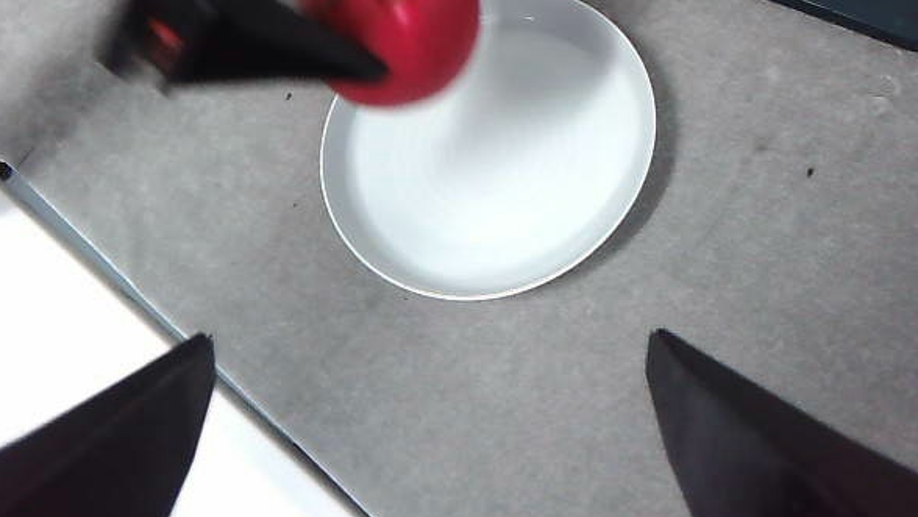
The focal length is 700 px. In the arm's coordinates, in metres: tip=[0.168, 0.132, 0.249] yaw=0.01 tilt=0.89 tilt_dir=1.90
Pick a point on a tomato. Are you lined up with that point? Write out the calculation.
Tomato: at (405, 7)
Spot straight below the gripper: (610, 468)
Offset right in the image ≈ -0.037 m
Offset up in the image ≈ 0.141 m
Image right, in the arm's axes = (cos(yaw), sin(yaw)) = (cos(0.01), sin(0.01)) = (1.000, 0.010)
Image up, in the arm's axes = (-sin(yaw), cos(yaw)) = (-0.010, 1.000)
Move = offset right × image right + offset up × image up = -0.037 × (1.000, 0.010) + 0.141 × (-0.010, 1.000) = (-0.038, 0.141) m
New position = tip + move = (0.168, 0.132) + (-0.038, 0.141) = (0.130, 0.273) m
Length of the move = √((-0.038)² + 0.141²) = 0.146 m
Lined up (within 0.02 m)? 0.146 ≥ 0.02, so no
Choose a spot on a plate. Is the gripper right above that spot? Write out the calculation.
Plate: at (544, 189)
Spot straight below the gripper: (610, 468)
Offset right in the image ≈ -0.019 m
Offset up in the image ≈ 0.135 m
Image right, in the arm's axes = (cos(yaw), sin(yaw)) = (cos(0.01), sin(0.01)) = (1.000, 0.010)
Image up, in the arm's axes = (-sin(yaw), cos(yaw)) = (-0.010, 1.000)
Move = offset right × image right + offset up × image up = -0.019 × (1.000, 0.010) + 0.135 × (-0.010, 1.000) = (-0.020, 0.135) m
New position = tip + move = (0.168, 0.132) + (-0.020, 0.135) = (0.148, 0.267) m
Length of the move = √((-0.020)² + 0.135²) = 0.136 m
Lined up (within 0.02 m)? 0.136 ≥ 0.02, so no
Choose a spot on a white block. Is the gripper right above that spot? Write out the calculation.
White block: at (46, 377)
Spot straight below the gripper: (610, 468)
Offset right in the image ≈ -0.330 m
Offset up in the image ≈ 0.057 m
Image right, in the arm's axes = (cos(yaw), sin(yaw)) = (cos(0.01), sin(0.01)) = (1.000, 0.010)
Image up, in the arm's axes = (-sin(yaw), cos(yaw)) = (-0.010, 1.000)
Move = offset right × image right + offset up × image up = -0.330 × (1.000, 0.010) + 0.057 × (-0.010, 1.000) = (-0.331, 0.054) m
New position = tip + move = (0.168, 0.132) + (-0.331, 0.054) = (-0.163, 0.186) m
Length of the move = √((-0.331)² + 0.054²) = 0.335 m
Lined up (within 0.02 m)? 0.335 ≥ 0.02, so no
